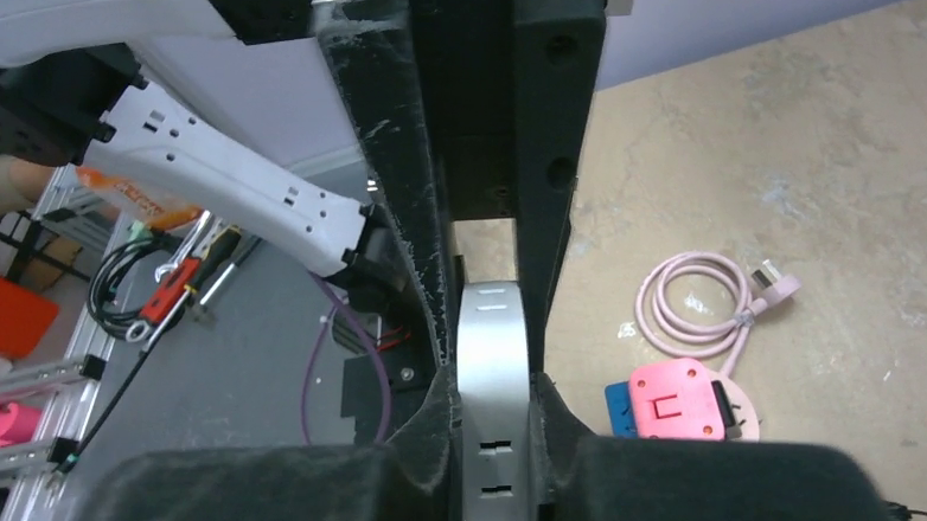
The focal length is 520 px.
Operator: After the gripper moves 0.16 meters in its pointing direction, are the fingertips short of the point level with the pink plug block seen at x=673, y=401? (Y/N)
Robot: N
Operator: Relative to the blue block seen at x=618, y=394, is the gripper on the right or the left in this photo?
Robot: left
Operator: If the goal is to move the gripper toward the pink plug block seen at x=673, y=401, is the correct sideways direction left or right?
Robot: right
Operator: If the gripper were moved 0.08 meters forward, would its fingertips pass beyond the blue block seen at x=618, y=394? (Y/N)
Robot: N
